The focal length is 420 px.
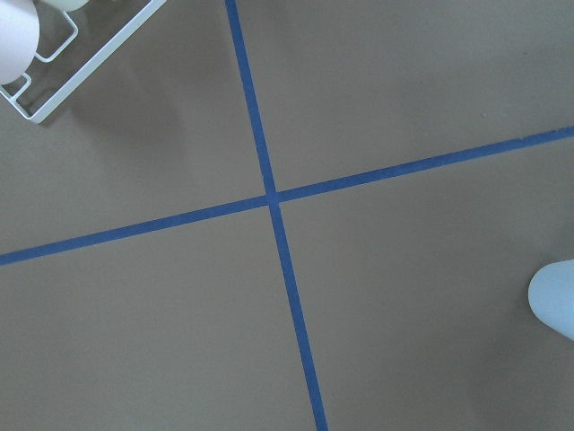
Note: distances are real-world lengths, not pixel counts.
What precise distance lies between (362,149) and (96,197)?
0.251 meters

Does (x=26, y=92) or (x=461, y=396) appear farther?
(x=26, y=92)

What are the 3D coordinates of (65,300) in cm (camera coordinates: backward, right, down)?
(-38.5, -20.5, 7.6)

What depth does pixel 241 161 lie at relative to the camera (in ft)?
1.269

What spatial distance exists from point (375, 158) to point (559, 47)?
19.9 cm

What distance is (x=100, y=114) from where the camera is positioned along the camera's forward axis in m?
0.393

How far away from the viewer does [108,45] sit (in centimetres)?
38.7

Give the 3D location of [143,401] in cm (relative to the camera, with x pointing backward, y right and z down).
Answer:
(-37.8, -13.0, 16.7)

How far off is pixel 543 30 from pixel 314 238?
28.7 centimetres

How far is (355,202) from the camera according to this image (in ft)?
1.252

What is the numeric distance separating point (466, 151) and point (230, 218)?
225 millimetres

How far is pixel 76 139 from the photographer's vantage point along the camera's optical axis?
1.289 ft

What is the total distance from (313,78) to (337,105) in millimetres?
34

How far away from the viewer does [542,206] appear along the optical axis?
1.234 ft

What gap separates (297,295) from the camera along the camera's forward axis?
379 millimetres

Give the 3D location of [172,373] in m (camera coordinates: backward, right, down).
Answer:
(-0.379, -0.104, 0.142)

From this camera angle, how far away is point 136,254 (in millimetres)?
385

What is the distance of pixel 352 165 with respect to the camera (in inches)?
15.09

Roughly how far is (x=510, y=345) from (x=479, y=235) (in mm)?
101
